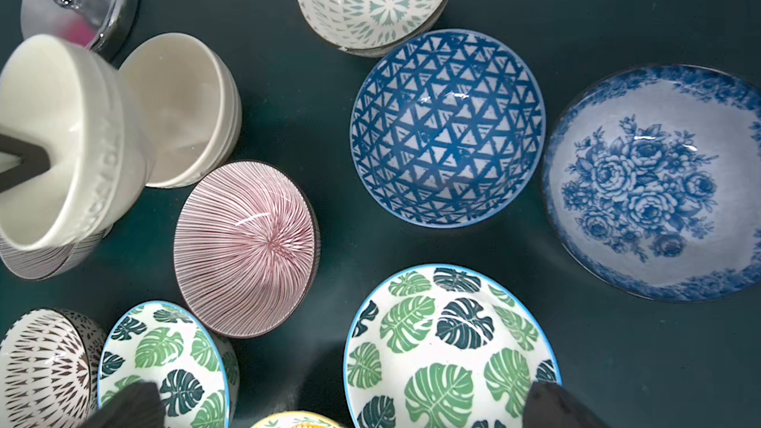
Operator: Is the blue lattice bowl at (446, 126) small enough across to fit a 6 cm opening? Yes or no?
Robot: no
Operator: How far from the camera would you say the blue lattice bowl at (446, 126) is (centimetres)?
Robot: roughly 27.4 cm
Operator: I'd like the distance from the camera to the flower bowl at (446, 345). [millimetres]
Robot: roughly 268 mm
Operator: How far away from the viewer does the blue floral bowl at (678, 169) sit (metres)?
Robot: roughly 0.243 m
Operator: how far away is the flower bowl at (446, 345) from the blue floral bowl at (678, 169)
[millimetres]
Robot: roughly 181 mm
